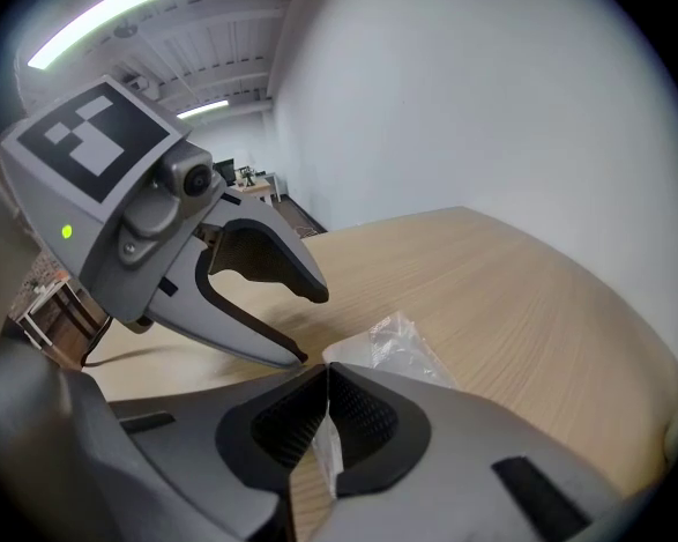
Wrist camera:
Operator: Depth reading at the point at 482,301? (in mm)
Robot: 188
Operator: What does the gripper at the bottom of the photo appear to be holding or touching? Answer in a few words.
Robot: A clear plastic bag
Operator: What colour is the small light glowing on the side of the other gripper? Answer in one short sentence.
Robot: The small light is green.
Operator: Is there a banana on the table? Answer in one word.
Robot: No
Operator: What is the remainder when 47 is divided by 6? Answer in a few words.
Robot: The remainder is 5
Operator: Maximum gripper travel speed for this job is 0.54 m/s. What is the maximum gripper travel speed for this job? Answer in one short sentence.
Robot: The maximum gripper travel speed is 0.54 m/s.
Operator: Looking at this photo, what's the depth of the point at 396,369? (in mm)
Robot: 142
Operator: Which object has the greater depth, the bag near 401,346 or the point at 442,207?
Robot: point at 442,207
